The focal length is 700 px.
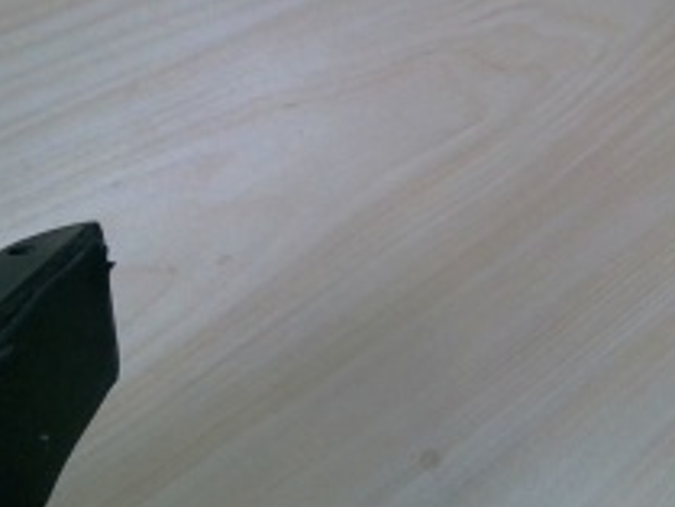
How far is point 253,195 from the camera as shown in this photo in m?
0.207

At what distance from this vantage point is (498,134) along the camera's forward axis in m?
0.233

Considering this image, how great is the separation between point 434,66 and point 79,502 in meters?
0.165

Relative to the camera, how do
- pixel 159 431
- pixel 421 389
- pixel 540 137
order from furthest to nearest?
pixel 540 137 > pixel 421 389 > pixel 159 431

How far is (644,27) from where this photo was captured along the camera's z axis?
25.8cm

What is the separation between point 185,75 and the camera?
0.205 meters

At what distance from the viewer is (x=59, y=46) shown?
0.196 meters

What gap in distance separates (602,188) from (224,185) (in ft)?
0.434

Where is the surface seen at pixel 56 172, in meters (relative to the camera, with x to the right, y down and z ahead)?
(-0.076, -0.022, 0.192)

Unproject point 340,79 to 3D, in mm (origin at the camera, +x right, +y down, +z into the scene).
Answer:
(1, -55, 219)

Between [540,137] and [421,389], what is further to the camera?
[540,137]

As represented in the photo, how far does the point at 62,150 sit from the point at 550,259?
6.11 inches

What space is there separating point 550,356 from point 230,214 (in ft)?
0.371

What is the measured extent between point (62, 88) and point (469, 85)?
12.7 centimetres

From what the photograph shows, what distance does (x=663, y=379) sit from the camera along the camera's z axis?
0.791ft

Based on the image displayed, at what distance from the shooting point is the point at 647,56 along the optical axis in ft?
0.841

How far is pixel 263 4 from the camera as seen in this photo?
0.215 metres

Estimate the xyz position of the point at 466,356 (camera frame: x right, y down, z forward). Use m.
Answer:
(0.041, 0.032, 0.221)

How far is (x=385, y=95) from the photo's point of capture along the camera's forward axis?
22.3 centimetres

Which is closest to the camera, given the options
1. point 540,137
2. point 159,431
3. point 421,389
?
point 159,431

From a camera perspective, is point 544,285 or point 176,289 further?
point 544,285

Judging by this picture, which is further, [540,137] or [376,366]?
[540,137]
